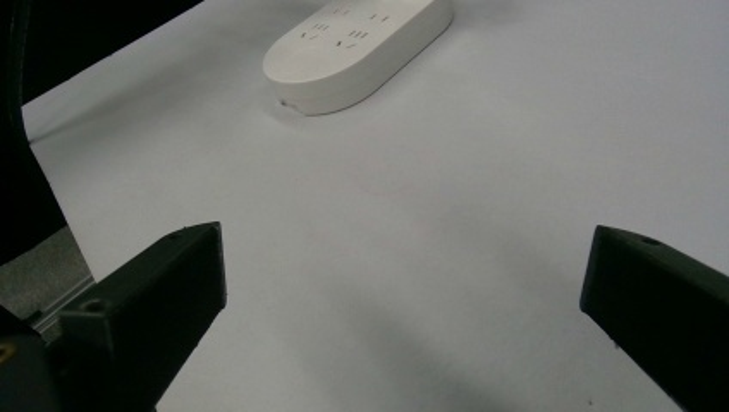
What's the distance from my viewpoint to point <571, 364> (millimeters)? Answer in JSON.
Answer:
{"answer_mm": 137}
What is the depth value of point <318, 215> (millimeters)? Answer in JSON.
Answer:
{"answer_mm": 219}
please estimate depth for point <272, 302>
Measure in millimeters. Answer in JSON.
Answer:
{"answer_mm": 192}
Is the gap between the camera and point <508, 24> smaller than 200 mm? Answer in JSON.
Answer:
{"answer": false}
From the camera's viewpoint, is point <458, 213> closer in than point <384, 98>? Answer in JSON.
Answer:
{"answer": true}
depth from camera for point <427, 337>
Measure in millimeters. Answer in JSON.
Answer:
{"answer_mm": 158}
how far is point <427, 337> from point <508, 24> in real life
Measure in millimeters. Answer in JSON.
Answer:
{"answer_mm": 242}
